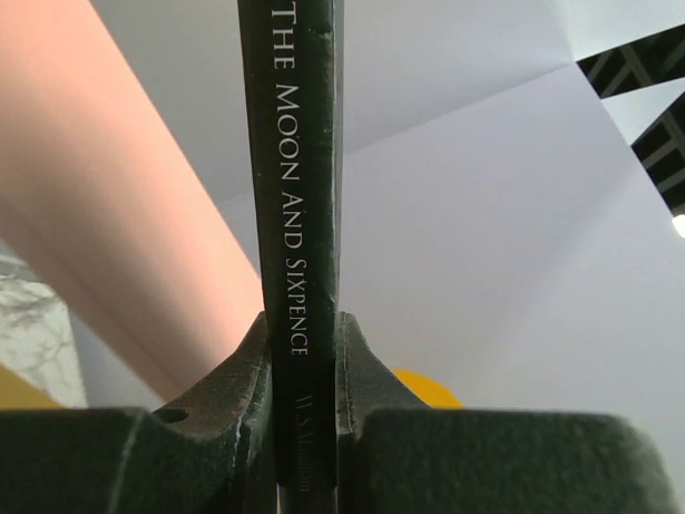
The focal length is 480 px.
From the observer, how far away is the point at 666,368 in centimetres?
65.3

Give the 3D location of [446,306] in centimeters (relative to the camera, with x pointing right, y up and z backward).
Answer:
(15.5, -7.4, -72.6)

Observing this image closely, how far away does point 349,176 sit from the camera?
801mm

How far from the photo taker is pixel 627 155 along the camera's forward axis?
0.73 meters

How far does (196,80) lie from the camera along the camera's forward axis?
0.56 meters

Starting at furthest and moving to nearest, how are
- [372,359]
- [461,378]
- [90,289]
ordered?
[461,378], [90,289], [372,359]

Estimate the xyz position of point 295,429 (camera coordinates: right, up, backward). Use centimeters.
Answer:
(-1.1, -4.0, -11.0)

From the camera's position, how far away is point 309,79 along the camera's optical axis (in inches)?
3.22

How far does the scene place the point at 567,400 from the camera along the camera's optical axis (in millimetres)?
665

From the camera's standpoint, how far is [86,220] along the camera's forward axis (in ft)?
0.59

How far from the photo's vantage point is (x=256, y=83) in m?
0.08

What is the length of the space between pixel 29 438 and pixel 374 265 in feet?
2.40

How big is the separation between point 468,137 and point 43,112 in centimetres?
70.4

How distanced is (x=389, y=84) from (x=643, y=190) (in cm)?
40.6

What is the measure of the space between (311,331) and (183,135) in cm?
60.2

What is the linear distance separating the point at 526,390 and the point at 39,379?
2.279ft

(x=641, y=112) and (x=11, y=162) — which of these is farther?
(x=641, y=112)

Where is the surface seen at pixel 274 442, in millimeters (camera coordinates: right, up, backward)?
(-15, -39, -102)

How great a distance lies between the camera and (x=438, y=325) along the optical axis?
722 millimetres

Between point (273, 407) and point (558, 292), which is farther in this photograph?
point (558, 292)

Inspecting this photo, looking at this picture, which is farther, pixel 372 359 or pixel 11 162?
pixel 11 162

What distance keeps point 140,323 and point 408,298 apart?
570 millimetres

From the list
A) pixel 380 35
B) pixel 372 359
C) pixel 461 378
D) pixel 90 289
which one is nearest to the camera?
pixel 372 359
